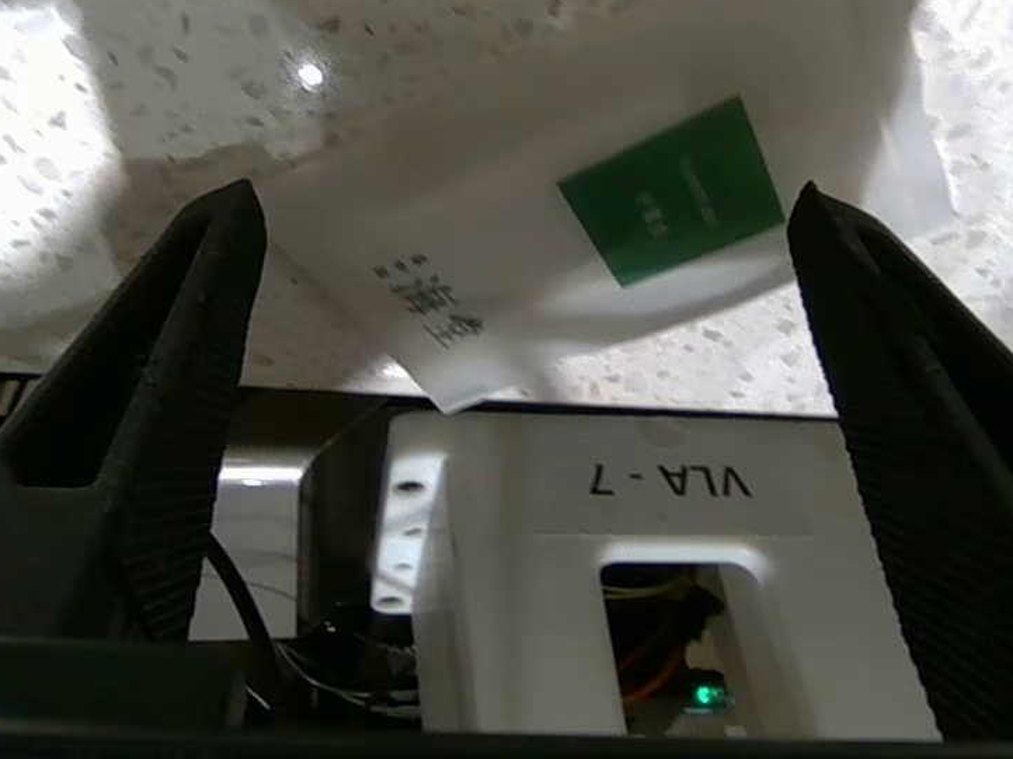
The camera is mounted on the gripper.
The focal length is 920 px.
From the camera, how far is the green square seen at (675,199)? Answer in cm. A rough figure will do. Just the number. 14
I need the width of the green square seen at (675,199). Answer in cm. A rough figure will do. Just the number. 3
